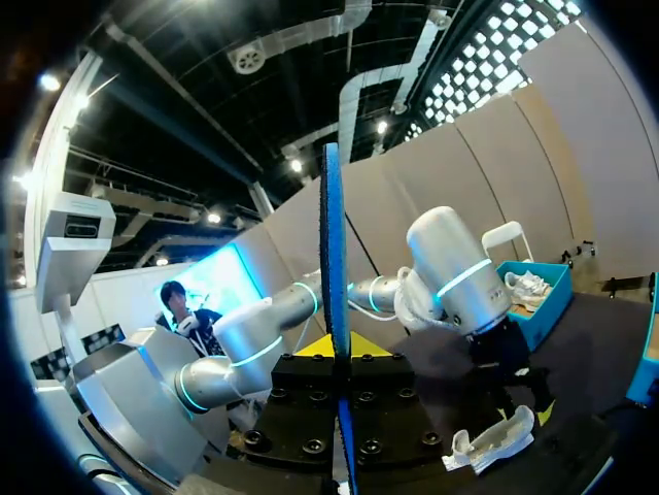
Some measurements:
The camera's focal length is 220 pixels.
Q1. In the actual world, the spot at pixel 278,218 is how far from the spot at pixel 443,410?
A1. 1.93 metres

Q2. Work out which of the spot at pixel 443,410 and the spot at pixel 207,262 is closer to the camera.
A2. the spot at pixel 443,410

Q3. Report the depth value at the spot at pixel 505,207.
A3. 1.67 metres

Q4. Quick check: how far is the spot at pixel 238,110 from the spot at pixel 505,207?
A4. 4.66 metres

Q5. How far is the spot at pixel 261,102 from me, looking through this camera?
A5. 3.34 metres

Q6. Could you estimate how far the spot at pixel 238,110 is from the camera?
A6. 3.25 metres

